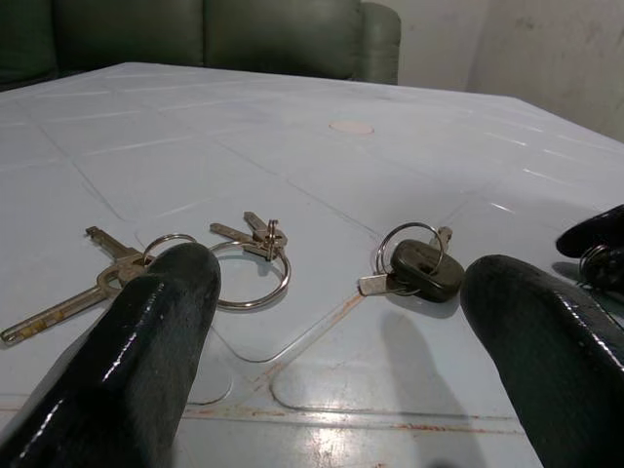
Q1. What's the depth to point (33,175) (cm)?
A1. Depth: 24.2 centimeters.

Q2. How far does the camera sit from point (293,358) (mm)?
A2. Approximately 135 millimeters.

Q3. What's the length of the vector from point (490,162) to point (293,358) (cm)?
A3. I'd say 31.4 centimeters.

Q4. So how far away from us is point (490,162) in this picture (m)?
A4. That's 0.374 meters.

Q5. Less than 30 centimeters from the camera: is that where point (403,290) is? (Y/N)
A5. Y

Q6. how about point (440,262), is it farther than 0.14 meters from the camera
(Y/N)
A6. Y

